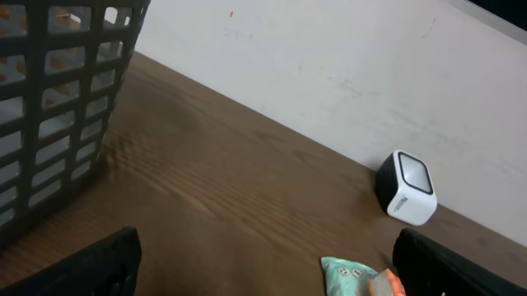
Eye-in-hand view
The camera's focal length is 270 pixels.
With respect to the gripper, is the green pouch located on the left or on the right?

Right

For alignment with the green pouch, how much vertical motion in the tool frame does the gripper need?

183 millimeters down

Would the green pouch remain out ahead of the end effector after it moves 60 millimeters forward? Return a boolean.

True

